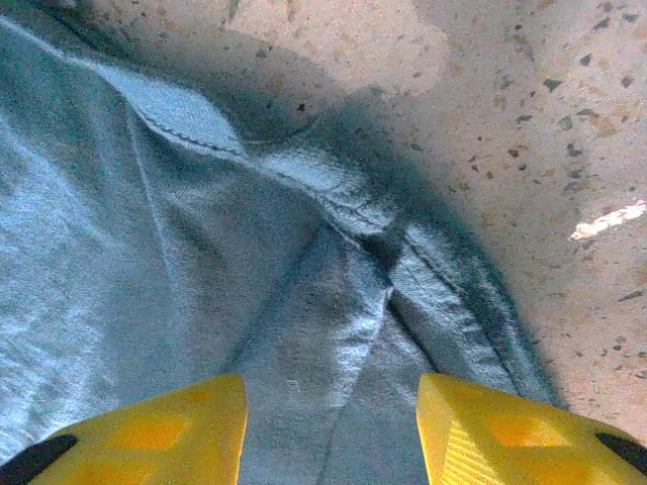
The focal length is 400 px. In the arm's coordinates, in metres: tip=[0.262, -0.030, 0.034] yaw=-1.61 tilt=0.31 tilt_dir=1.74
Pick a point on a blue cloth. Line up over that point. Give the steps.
Blue cloth: pixel (178, 253)
Going straight down, the gripper lands at: (354, 331)
Offset right in the picture ≈ -0.053 m
Offset up in the picture ≈ 0.019 m
Picture right, in the arm's axes = (cos(yaw), sin(yaw)) = (cos(-1.61), sin(-1.61)) = (-0.039, -0.999)
Picture up, in the arm's axes = (-sin(yaw), cos(yaw)) = (0.999, -0.039)
Move = offset right × picture right + offset up × picture up = -0.053 × (-0.039, -0.999) + 0.019 × (0.999, -0.039) = (0.021, 0.052) m
Goal = tip + move = (0.262, -0.030) + (0.021, 0.052) = (0.283, 0.022) m
Distance to move = √(0.021² + 0.052²) = 0.056 m
Lined up before moving (within 0.02 m)? 0.056 ≥ 0.02, so no
